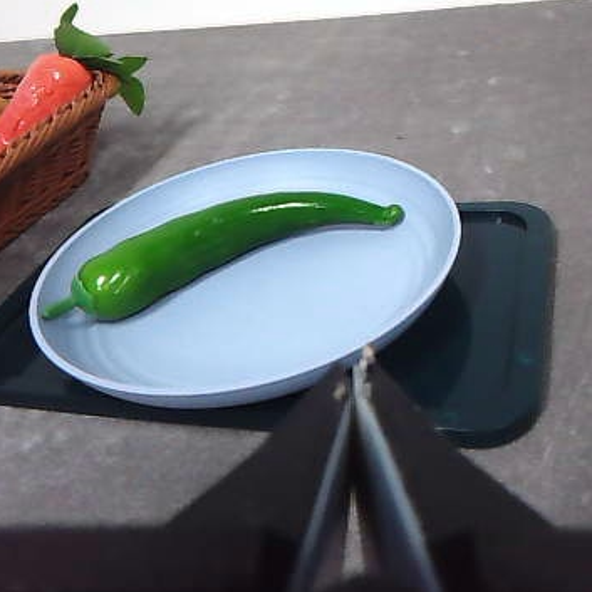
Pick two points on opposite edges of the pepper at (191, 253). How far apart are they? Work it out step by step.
Real size: about 14.7 cm
Opposite edges: (66, 296), (353, 198)
Size in the image = sqrt((353 - 66)^2 + (296 - 198)^2) = 303 px
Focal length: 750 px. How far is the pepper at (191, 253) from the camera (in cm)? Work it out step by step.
Distance from the camera = focal length * real size / size in the image = 750 * 14.7 / 303 = 36.4 cm
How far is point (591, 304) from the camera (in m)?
0.331
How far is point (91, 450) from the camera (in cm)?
30.0
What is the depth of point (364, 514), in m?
0.113
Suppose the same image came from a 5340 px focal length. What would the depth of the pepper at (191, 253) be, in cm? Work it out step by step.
Distance from the camera = focal length * real size / size in the image = 5340 * 14.7 / 303 = 259.1 cm
